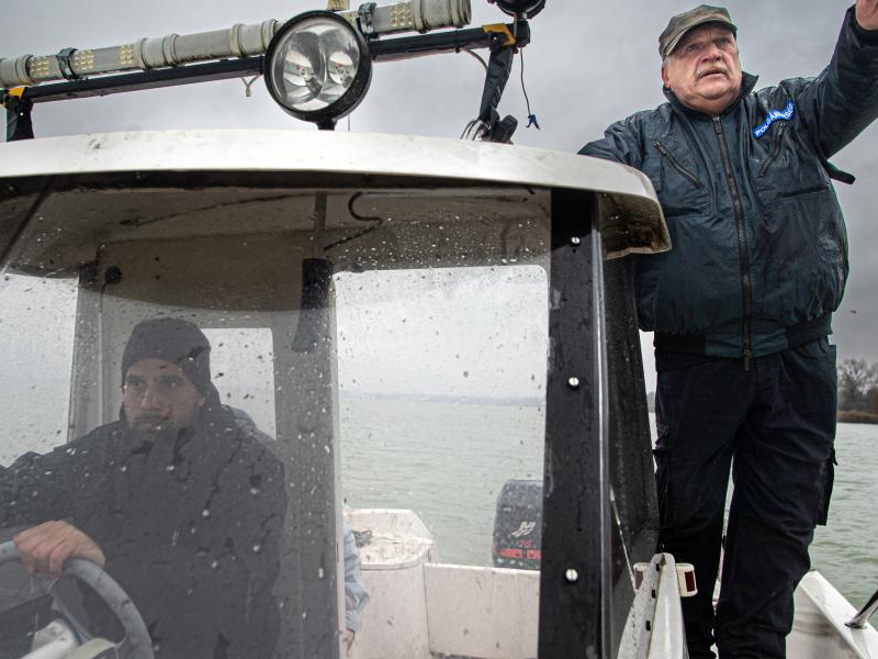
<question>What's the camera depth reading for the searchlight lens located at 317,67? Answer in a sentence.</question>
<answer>Its depth is about 2.19 meters.</answer>
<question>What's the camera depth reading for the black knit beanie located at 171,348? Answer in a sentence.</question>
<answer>Its depth is about 1.96 meters.</answer>
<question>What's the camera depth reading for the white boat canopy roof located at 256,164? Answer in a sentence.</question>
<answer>Its depth is about 1.78 meters.</answer>
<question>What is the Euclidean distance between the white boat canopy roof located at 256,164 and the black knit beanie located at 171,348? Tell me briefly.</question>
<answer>Best guess: 0.45 meters.</answer>
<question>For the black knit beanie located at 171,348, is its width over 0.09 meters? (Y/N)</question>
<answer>Y</answer>
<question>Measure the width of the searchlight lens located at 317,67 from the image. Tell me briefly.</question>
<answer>The searchlight lens located at 317,67: about 0.25 meters.</answer>
